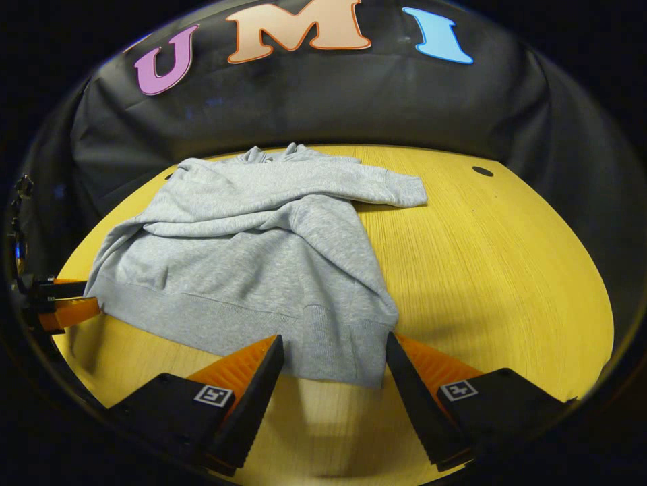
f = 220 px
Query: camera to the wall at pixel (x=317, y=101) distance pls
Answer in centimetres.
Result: about 44.0 centimetres
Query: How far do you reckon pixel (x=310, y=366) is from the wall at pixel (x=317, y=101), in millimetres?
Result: about 591 millimetres
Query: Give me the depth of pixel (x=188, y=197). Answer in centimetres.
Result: about 24.4 centimetres
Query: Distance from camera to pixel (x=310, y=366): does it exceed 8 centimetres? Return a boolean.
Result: true
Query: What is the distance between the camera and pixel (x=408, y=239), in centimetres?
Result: about 22.1 centimetres
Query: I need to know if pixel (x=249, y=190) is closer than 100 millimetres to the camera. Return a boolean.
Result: false
